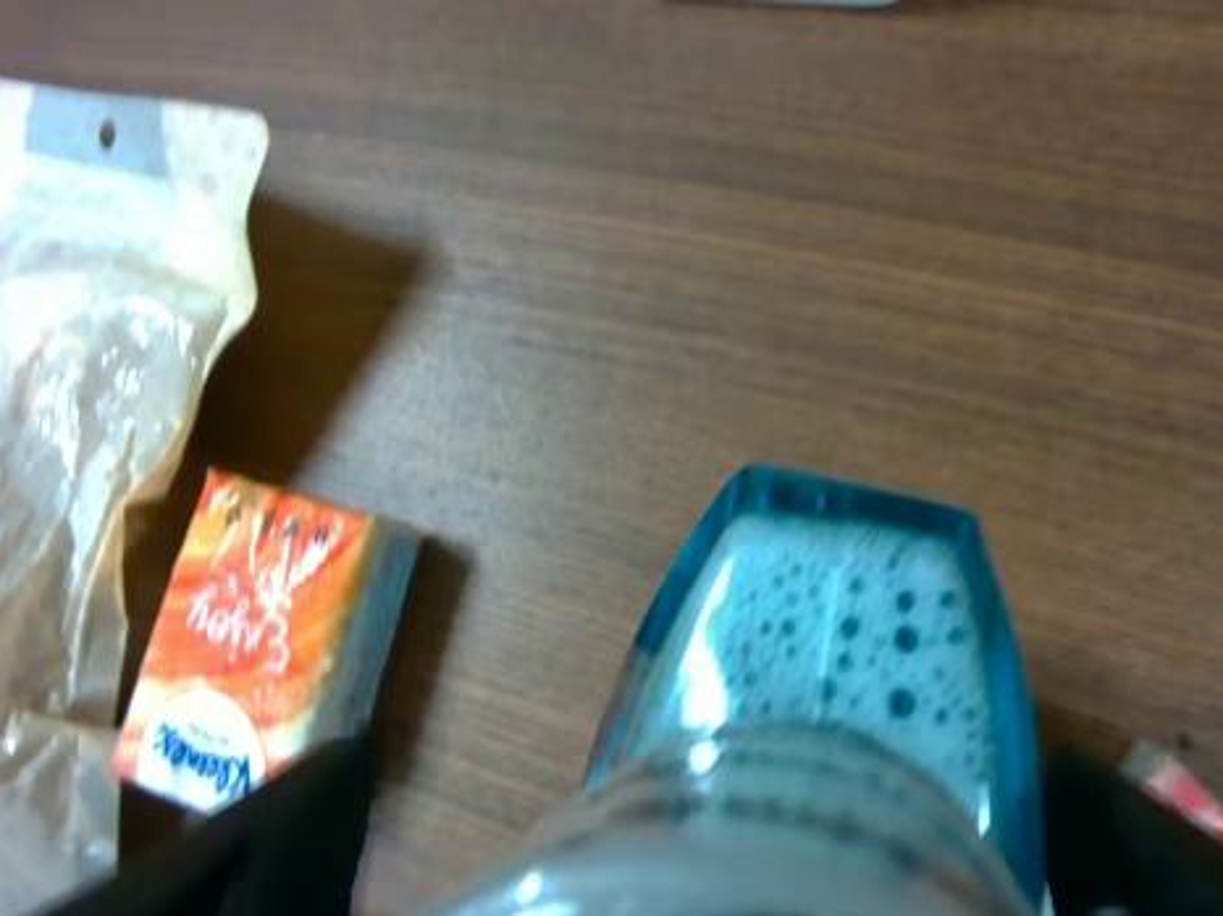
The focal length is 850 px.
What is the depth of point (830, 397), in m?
0.208
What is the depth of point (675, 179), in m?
0.228
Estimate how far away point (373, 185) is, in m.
0.247
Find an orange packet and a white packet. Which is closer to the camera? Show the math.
Orange packet: pixel (295, 565), depth ≈ 19.4 cm
White packet: pixel (61, 253), depth ≈ 23.2 cm
Comparison: 19.4 < 23.2
Answer: orange packet
